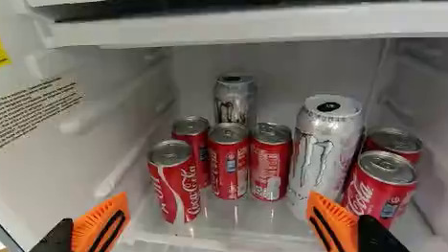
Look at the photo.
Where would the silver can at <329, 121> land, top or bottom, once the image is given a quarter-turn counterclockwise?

Top.

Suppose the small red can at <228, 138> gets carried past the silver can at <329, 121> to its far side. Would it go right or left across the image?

Right.

